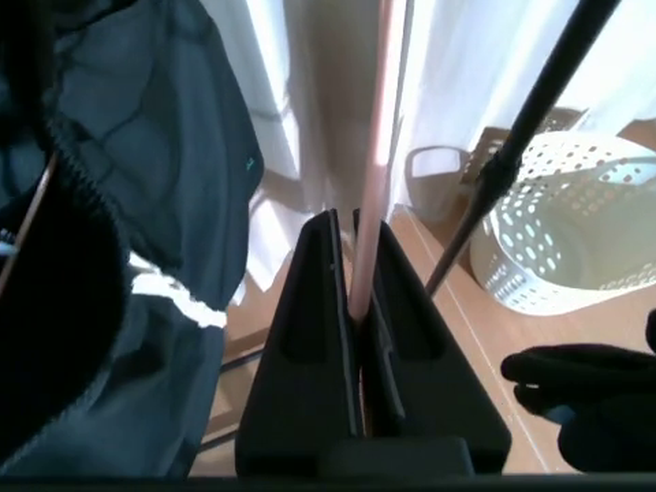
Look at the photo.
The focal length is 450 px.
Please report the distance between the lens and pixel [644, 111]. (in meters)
~1.296 m.
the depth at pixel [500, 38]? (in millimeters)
~707 mm.
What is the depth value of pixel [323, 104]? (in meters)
~0.747 m.
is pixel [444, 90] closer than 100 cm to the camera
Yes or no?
Yes.
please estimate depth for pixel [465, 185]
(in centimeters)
~126.3 cm.
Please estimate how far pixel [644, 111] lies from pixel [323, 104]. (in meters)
~1.077 m.
